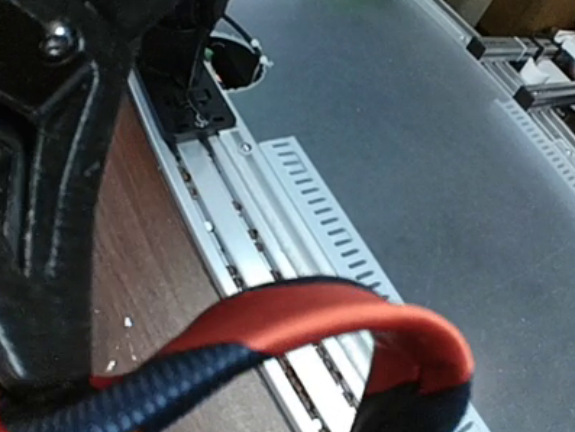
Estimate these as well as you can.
- pixel 39,358 z distance from camera: 5.8 cm
- lens-to-pixel 93,145 distance: 8.6 cm
- pixel 406,212 camera depth: 43.9 cm
- nearer of pixel 504,370 and pixel 107,313: Pixel 107,313
- larger camera distance pixel 141,252 or pixel 307,13: Pixel 307,13
